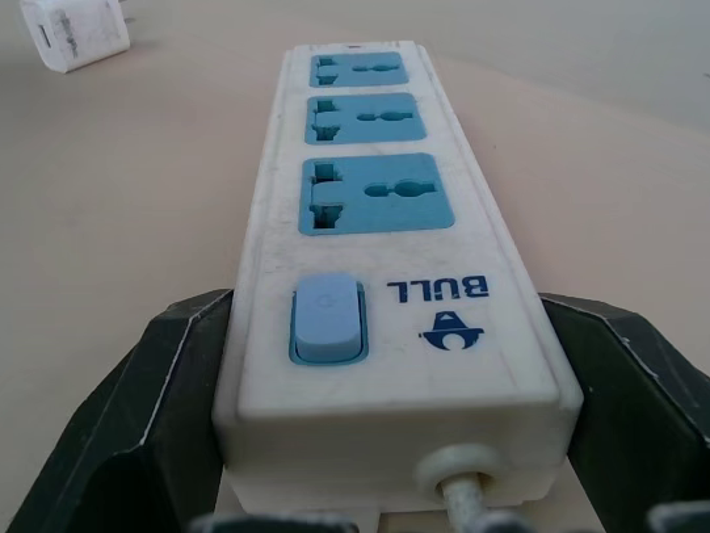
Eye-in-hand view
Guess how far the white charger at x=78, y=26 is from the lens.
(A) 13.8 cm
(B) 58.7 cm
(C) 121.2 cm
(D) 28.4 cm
D
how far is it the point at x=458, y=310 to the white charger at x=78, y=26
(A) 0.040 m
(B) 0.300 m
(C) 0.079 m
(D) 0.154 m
B
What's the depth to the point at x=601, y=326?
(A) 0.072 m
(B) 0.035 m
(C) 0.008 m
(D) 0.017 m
A
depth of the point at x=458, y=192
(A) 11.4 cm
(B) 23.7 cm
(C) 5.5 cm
A
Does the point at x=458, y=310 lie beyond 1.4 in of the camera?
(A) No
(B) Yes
B
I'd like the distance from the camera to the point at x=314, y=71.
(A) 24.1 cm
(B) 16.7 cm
B
